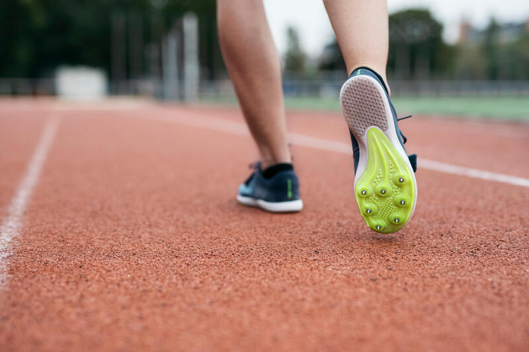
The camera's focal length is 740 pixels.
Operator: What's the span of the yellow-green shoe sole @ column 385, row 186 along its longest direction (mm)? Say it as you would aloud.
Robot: one hundred sixty-four millimetres
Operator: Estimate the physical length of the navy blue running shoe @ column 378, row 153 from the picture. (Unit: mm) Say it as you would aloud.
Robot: two hundred sixty-one millimetres
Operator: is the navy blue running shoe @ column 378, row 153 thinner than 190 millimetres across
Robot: yes
